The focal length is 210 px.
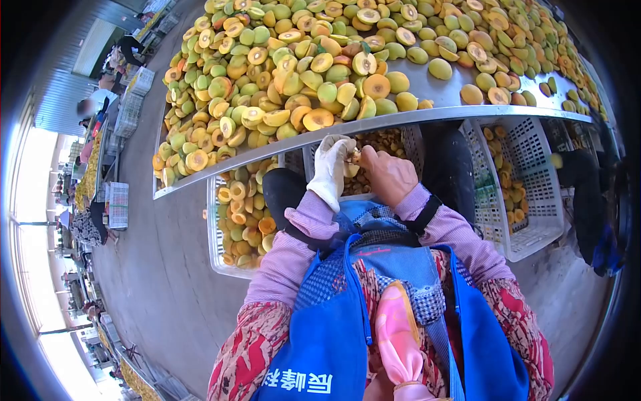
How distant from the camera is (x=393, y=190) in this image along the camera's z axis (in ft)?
0.99

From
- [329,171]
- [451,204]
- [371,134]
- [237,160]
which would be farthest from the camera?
[371,134]

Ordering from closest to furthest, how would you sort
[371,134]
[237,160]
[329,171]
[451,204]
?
[329,171]
[451,204]
[237,160]
[371,134]

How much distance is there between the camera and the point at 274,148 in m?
0.45

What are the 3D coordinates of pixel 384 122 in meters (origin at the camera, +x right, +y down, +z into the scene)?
(0.132, -0.171, 0.372)

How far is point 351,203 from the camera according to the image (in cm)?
48.3

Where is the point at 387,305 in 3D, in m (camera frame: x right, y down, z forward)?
(0.063, 0.089, 0.164)

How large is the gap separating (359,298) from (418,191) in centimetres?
20.3

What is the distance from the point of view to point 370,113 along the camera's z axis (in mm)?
391

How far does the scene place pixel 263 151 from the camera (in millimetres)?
460

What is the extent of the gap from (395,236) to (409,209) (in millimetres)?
81

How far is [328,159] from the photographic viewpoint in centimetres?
31.5

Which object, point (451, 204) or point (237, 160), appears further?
point (237, 160)

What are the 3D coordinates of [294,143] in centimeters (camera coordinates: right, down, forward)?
(-5.2, -14.3, 43.9)

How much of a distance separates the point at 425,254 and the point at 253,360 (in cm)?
22.9

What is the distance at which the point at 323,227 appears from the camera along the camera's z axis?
12.76 inches

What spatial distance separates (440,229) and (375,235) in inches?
5.16

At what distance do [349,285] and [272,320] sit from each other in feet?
0.34

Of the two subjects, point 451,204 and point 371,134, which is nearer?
point 451,204

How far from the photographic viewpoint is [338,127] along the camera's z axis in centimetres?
40.3

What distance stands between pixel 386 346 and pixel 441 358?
59 millimetres

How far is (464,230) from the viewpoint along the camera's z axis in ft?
0.87
